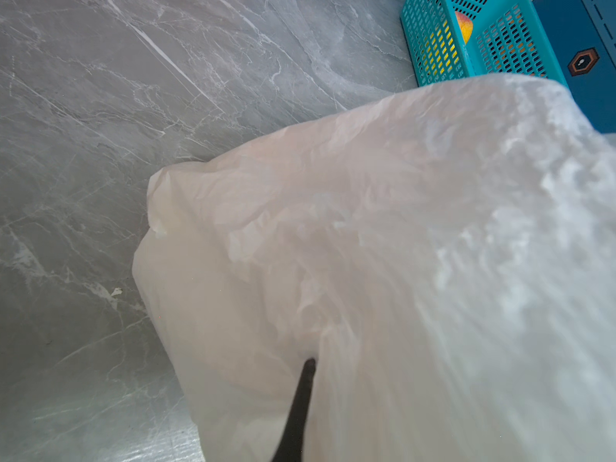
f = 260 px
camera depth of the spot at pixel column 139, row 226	0.251 m
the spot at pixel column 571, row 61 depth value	0.504 m
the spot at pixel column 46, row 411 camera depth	0.201 m
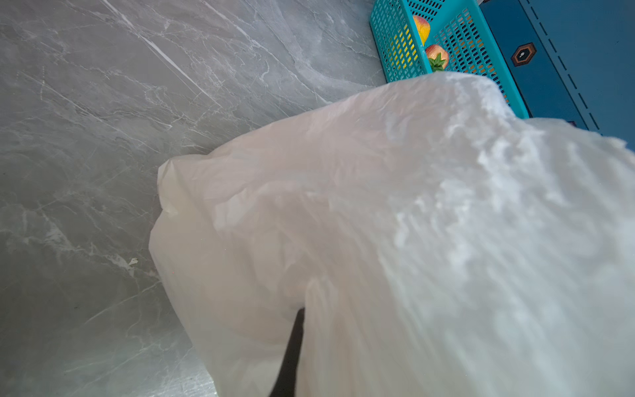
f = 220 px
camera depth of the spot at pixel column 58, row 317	0.197 m
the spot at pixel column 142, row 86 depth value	0.282 m
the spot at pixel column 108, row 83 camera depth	0.269 m
